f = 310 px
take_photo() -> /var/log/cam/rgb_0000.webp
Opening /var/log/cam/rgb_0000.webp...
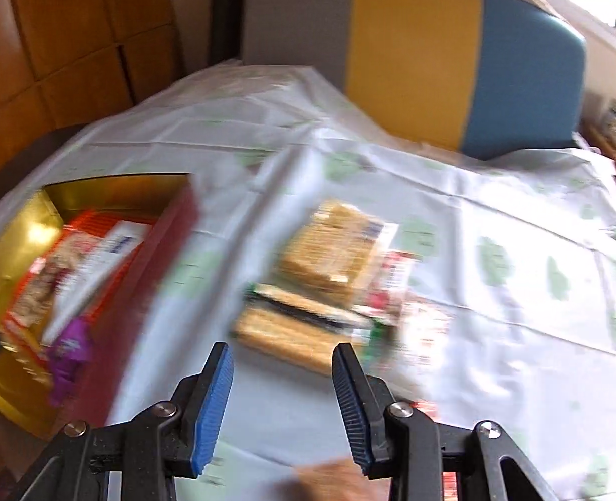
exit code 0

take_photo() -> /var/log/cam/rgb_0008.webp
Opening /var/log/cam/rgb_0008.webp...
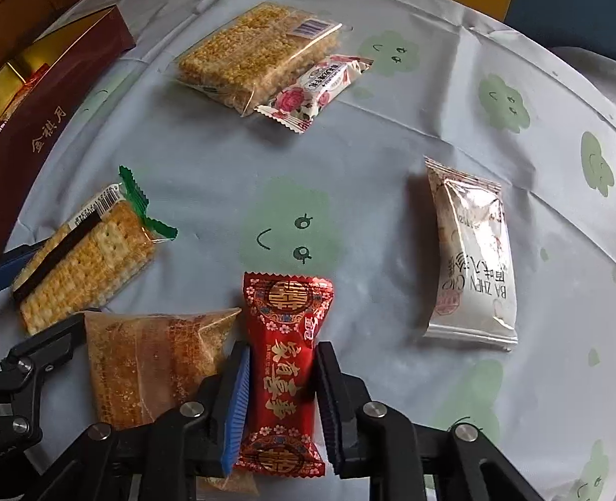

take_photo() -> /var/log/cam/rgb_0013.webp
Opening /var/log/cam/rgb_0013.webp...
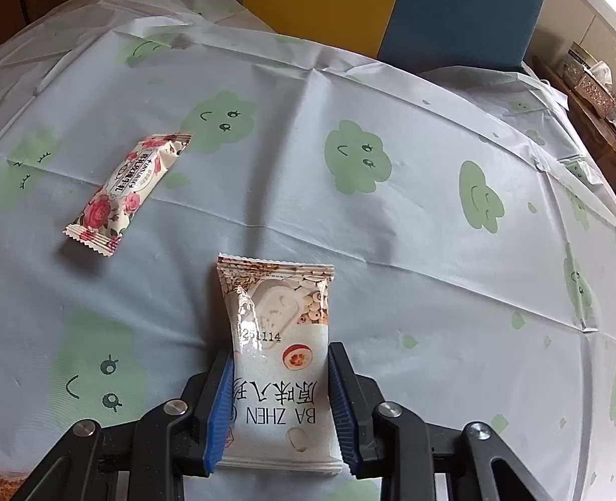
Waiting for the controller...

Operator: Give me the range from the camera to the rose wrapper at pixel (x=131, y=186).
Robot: 12.7 cm.
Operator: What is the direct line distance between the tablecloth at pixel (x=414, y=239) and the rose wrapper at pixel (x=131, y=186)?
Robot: 15.0 cm.
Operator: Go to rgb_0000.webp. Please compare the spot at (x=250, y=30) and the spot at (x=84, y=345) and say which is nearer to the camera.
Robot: The spot at (x=84, y=345).
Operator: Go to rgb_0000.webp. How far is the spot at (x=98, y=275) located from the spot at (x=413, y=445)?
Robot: 28.6 cm.
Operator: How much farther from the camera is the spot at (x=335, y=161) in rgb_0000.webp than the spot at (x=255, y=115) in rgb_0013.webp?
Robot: 19.0 cm.
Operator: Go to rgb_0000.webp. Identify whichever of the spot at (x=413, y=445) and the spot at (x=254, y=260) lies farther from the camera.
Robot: The spot at (x=254, y=260).
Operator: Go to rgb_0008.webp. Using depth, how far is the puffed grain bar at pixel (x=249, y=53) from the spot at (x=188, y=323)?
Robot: 15.8 cm.
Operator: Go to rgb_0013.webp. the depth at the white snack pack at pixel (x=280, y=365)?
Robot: 11.0 cm.
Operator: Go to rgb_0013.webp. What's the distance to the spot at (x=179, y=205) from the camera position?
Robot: 14.4 cm.
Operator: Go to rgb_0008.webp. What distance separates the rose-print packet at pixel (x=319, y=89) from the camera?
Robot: 15.4 cm.
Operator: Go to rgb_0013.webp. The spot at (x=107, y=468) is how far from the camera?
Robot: 5.4 cm.
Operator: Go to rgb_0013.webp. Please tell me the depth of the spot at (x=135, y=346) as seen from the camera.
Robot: 10.6 cm.
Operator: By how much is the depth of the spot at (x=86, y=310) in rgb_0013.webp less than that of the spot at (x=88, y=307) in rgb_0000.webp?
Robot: 12.1 cm.
